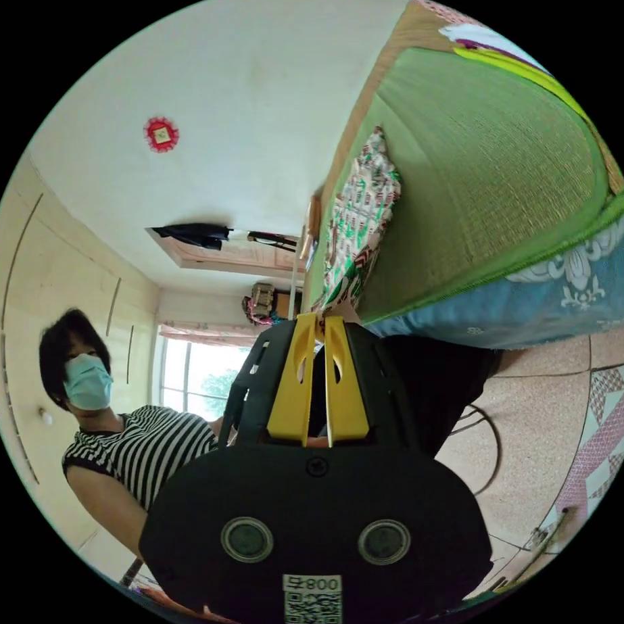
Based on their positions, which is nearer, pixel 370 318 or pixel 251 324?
pixel 370 318

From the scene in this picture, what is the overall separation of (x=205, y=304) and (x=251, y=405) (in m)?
3.692

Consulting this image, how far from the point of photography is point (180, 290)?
3.154 meters

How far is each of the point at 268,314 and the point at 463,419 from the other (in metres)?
2.530

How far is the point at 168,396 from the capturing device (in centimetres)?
298.4

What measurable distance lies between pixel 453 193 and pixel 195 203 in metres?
1.671

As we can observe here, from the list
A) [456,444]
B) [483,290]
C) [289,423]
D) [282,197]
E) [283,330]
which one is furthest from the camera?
[282,197]

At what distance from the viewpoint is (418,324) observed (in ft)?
0.831

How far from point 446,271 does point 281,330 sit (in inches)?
7.67

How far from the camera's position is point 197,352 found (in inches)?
128.94

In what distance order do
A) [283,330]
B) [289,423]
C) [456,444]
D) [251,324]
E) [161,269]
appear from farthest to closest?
[251,324] > [161,269] > [456,444] > [283,330] > [289,423]

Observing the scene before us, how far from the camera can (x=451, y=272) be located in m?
0.173

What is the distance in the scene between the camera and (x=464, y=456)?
444 mm

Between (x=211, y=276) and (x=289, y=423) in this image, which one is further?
(x=211, y=276)

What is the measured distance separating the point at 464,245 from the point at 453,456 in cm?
83.7

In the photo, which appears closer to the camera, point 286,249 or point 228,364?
point 286,249

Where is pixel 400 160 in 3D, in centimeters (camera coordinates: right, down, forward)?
(16.8, -29.6, 27.7)

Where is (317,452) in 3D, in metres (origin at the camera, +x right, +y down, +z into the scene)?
(0.001, 0.041, 0.046)

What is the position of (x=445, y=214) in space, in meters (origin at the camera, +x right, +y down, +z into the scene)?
(0.162, -0.121, 0.180)

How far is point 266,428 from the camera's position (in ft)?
0.193

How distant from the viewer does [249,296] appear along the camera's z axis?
3.204 m

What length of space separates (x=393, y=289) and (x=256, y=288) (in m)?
2.660

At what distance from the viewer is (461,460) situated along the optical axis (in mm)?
447
